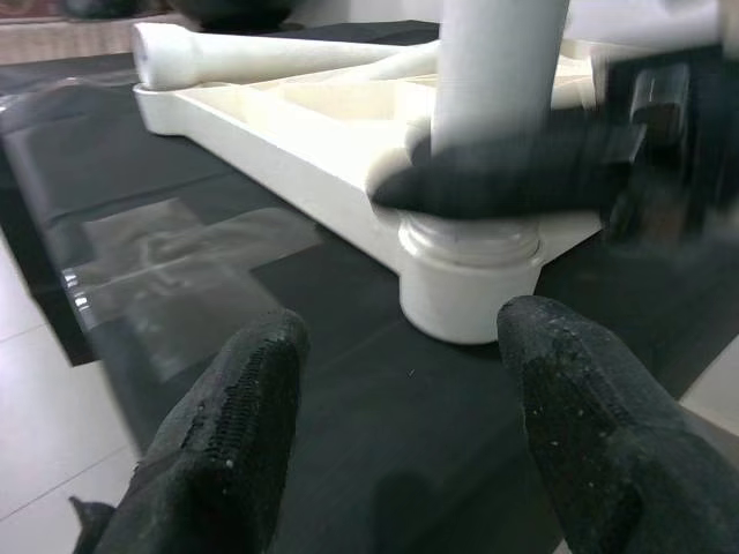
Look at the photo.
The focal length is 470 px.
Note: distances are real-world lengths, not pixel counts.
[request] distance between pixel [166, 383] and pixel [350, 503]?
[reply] 0.077m.
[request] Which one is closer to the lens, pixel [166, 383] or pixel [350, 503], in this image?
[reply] Pixel [350, 503].
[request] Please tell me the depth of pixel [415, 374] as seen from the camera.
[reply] 0.169m.
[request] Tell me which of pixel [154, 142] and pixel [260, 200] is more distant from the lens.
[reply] Pixel [154, 142].
